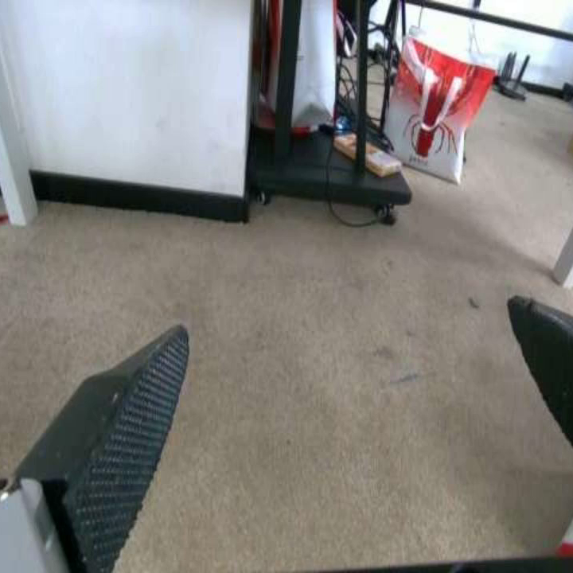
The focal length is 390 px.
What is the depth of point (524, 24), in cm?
242.4
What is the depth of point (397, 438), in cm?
54.5
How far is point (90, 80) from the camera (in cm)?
70.8
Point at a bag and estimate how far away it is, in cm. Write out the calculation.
Pixel: (439, 92)
Endpoints: (393, 91), (472, 117)
Span in the image = √((472 - 393)² + (117 - 91)²) = 83 px
True span ≈ 25.2 cm
Distance from the camera = focal length × true span / span in the image = 390 × 25.2 / 83 = 118.4 cm
